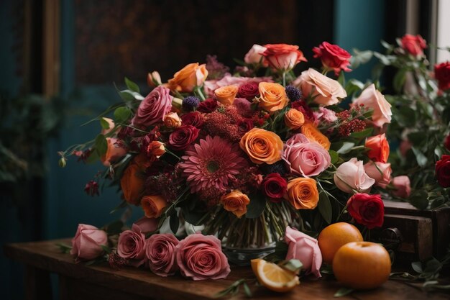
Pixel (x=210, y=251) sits 116.0 centimetres from the camera.
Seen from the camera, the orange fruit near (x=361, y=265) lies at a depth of 108.8 centimetres.
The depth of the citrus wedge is 109.5 centimetres.
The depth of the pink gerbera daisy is 119.2 centimetres.
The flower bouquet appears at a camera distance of 119.0 centimetres.
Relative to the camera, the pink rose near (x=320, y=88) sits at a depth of 124.2 centimetres.
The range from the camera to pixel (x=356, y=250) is 110.1 centimetres.
